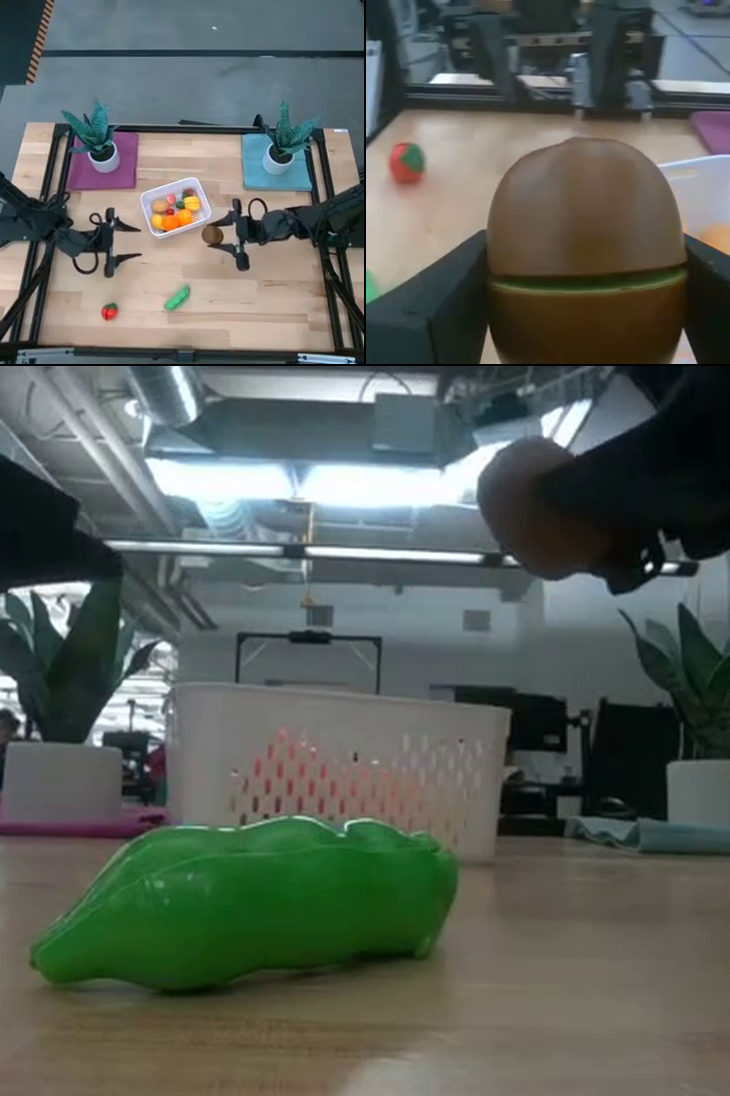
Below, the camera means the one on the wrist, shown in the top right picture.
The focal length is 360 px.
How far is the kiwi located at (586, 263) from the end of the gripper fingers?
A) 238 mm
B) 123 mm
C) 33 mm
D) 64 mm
C)

